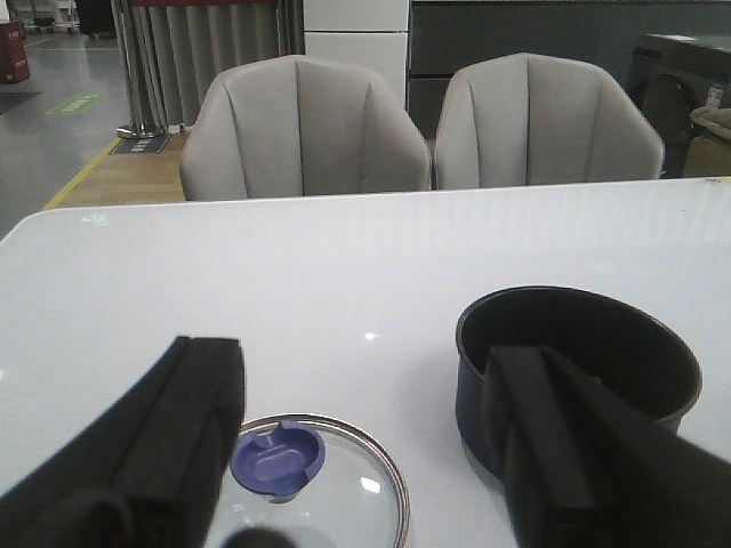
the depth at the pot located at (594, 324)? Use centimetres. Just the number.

47.7

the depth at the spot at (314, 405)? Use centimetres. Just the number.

48.4

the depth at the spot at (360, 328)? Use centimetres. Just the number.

58.9

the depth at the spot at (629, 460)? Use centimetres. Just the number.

7.4

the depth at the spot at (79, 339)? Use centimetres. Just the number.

57.3

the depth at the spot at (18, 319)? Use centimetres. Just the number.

60.5

